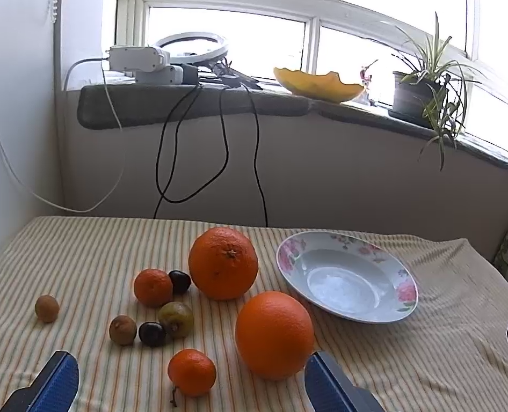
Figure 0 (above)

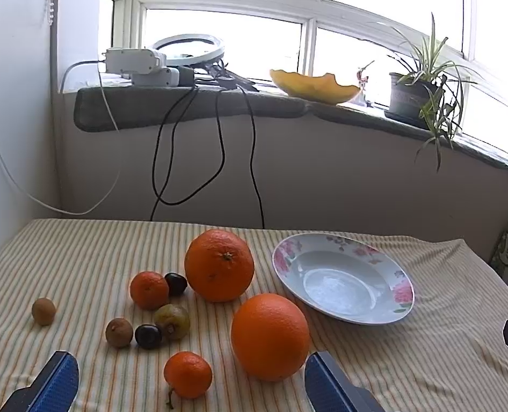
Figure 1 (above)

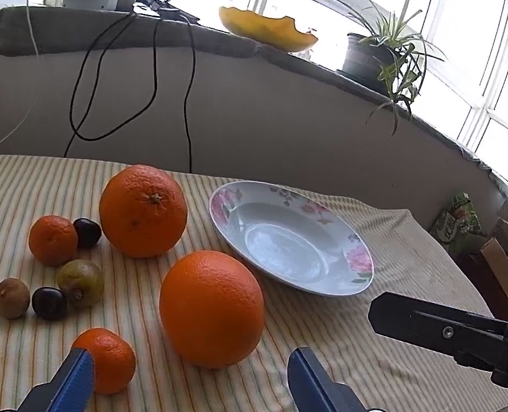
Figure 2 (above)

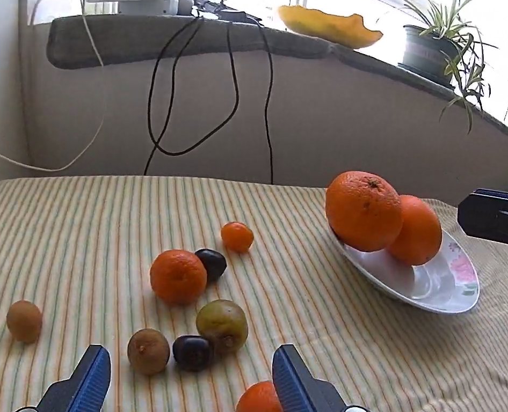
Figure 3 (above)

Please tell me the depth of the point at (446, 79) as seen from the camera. 60.1 centimeters
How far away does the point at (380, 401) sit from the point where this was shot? 18.0 centimeters
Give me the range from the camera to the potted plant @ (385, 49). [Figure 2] 57.8 centimeters
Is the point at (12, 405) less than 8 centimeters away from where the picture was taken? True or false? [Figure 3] False
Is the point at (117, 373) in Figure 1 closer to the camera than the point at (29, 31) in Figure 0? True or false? True
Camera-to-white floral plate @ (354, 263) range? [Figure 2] 33.1 centimeters
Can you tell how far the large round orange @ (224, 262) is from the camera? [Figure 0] 31.3 centimeters
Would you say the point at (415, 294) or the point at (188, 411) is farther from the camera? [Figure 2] The point at (415, 294)
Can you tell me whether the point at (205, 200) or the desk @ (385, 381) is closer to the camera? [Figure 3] The desk @ (385, 381)
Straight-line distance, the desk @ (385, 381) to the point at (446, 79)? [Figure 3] 66.7 centimeters
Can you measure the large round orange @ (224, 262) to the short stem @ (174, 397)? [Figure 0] 13.7 centimeters
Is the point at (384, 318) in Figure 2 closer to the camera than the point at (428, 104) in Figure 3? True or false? True
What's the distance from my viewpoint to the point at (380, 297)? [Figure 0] 37.3 centimeters
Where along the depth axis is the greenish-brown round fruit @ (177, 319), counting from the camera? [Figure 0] 27.0 centimeters
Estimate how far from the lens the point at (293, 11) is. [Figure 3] 51.7 centimeters
